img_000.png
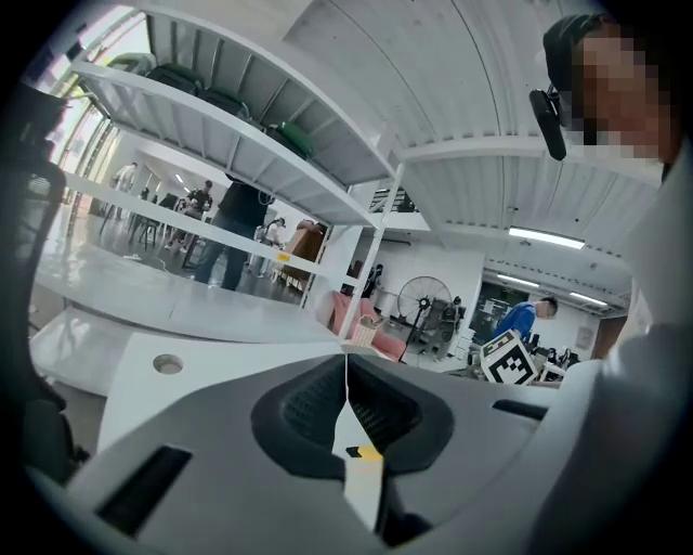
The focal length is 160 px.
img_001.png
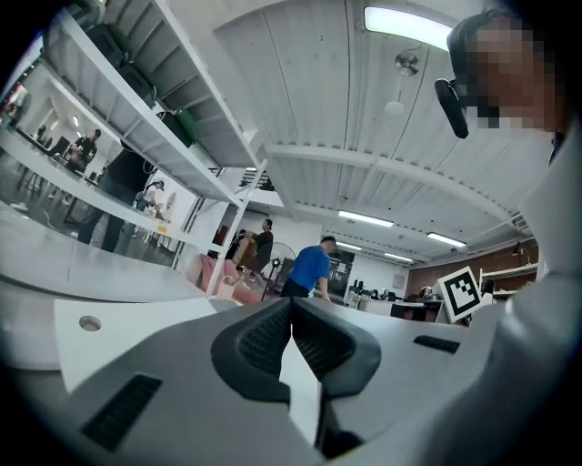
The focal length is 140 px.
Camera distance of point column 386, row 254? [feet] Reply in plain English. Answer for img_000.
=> The camera is separated from point column 386, row 254 by 20 feet.
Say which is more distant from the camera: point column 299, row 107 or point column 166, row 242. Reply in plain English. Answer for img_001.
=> Between point column 299, row 107 and point column 166, row 242, the greater distance from the camera belongs to point column 166, row 242.
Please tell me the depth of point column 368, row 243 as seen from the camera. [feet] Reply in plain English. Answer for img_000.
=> The z-distance from the camera to point column 368, row 243 is 21 feet.
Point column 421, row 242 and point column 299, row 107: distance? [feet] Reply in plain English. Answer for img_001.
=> distance from point column 421, row 242 to point column 299, row 107 is roughly 19 feet
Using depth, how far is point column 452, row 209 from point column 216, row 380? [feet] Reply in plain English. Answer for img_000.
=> The real-world distance between point column 452, row 209 and point column 216, row 380 is approximately 13 feet.
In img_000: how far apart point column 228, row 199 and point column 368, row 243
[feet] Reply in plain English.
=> Point column 368, row 243 lies at a distance from point column 228, row 199 of about 18 feet.
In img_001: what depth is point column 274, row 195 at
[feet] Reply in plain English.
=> Point column 274, row 195 sits 15 feet from the camera.
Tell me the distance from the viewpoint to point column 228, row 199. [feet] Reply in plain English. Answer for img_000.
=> The photo places point column 228, row 199 at a depth of 4 feet.
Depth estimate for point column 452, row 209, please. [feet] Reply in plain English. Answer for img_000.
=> Point column 452, row 209 sits 10 feet from the camera.
